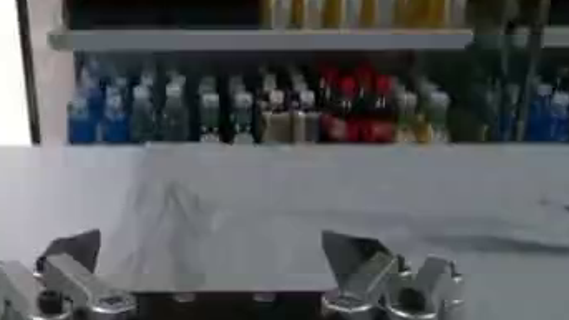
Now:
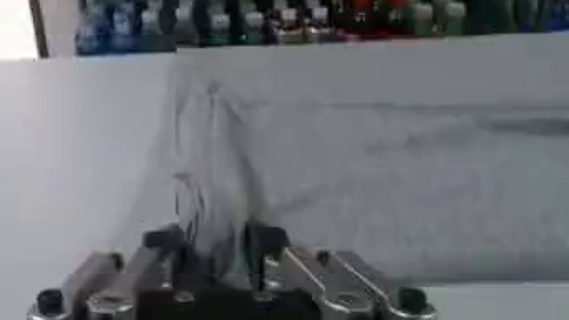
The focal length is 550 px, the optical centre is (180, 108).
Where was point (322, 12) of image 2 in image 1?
[309, 96]
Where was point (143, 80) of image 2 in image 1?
[114, 173]
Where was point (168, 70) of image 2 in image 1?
[136, 166]
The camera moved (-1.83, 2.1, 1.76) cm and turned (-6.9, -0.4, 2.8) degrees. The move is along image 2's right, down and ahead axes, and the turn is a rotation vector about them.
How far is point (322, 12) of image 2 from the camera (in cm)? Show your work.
In image 1: (309, 96)
Lens distortion: small
Corrected for the turn = (309, 96) rotated by (6.9, 0.4, -2.8) degrees = (312, 23)
Disparity in y = 23 − 12 = 11 px
Pixels from centre = 23 − 108 = -85 px
Depth = (focal length × move down − pixels from centre × move ahead) ÷ disparity = (550 × 2.1 − (-85) × 1.76) ÷ 11 = (1155 − (-149.6)) ÷ 11 = 1304.6 ÷ 11 = 118.6 cm
